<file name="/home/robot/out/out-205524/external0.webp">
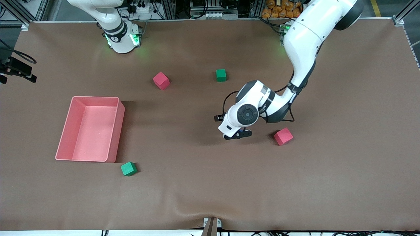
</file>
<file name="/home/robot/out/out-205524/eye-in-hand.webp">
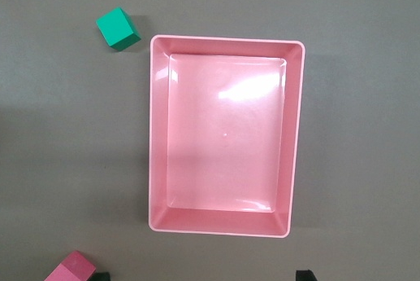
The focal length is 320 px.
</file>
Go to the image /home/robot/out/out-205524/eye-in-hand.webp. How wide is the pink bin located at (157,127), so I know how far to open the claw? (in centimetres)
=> Width-wise, the pink bin located at (157,127) comes in at 24.4 cm.
